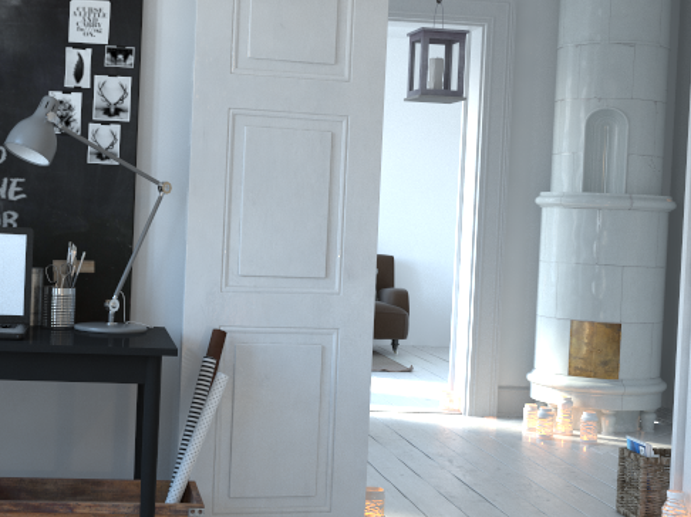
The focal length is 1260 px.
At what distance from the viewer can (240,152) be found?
4139mm

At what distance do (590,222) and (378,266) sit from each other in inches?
170

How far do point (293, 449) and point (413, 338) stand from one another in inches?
295

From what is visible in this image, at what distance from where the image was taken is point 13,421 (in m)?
4.17

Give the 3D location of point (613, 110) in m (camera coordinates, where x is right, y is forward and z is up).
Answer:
(1.49, 7.19, 0.83)

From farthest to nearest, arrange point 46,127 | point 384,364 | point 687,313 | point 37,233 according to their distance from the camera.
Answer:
point 384,364 → point 687,313 → point 37,233 → point 46,127

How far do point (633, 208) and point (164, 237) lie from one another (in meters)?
3.61

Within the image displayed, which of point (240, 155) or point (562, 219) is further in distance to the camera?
point (562, 219)

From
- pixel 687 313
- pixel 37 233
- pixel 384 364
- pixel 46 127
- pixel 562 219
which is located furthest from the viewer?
pixel 384 364

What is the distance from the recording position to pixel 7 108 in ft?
13.3

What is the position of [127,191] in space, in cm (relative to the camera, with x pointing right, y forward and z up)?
(-73, 415, 23)

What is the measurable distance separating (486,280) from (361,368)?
3375mm

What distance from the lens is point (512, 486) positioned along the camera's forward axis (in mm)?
5616

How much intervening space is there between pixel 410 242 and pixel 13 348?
27.5ft

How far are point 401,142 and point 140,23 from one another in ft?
24.8

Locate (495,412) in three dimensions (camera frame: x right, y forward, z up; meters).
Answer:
(0.89, 7.62, -0.92)

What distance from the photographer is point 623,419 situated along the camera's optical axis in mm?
7269

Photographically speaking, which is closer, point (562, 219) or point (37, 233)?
point (37, 233)

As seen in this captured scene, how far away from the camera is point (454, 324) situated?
25.9 feet

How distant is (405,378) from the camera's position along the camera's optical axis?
9254mm

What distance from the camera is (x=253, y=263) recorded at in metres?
4.16

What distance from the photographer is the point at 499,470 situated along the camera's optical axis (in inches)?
235

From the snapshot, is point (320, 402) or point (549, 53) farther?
point (549, 53)
